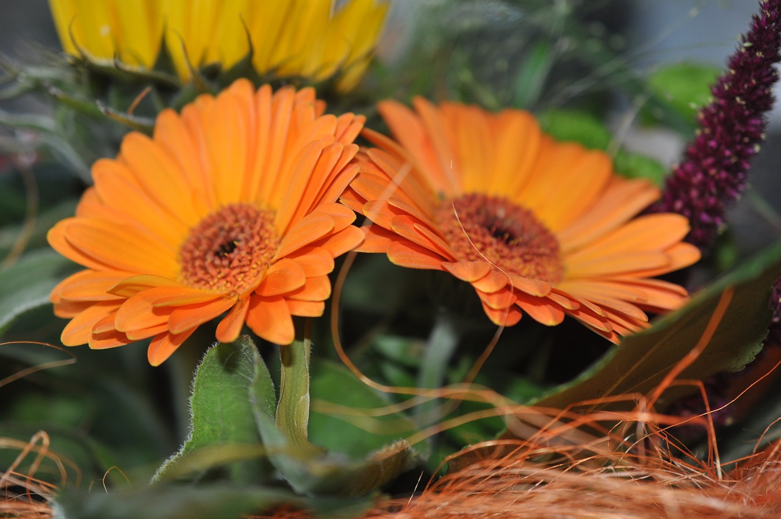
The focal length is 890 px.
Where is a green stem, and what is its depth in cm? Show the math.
Position in the image: (296, 387)
Opposite edges: (293, 443), (299, 320)
Size in pixels = √((299 - 293)² + (443 - 320)²) = 123 px
Physical size ≈ 2.2 cm
Distance from the camera = focal length × physical size / size in pixels = 890 × 2.2 / 123 = 15.9 cm
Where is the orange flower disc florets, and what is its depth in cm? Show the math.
Position in the image: (500, 235)
Opposite edges: (439, 207), (562, 265)
Size in pixels = √((562 - 439)² + (265 - 207)²) = 136 px
Physical size ≈ 3.0 cm
Distance from the camera = focal length × physical size / size in pixels = 890 × 3.0 / 136 = 19.6 cm
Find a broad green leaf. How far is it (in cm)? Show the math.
Position in the image: (306, 455)
Opposite edges: (253, 359), (370, 491)
Size in pixels = √((370 - 253)² + (491 - 359)²) = 176 px
Physical size ≈ 3.0 cm
Distance from the camera = focal length × physical size / size in pixels = 890 × 3.0 / 176 = 15.2 cm
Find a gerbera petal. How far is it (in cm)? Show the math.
Position in the image: (636, 237)
Opposite edges: (568, 257), (688, 223)
Size in pixels = √((688 - 568)² + (257 - 223)²) = 125 px
Physical size ≈ 2.8 cm
Distance from the camera = focal length × physical size / size in pixels = 890 × 2.8 / 125 = 19.9 cm
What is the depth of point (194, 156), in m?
0.19
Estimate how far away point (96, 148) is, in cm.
21.0
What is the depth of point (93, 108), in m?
0.20
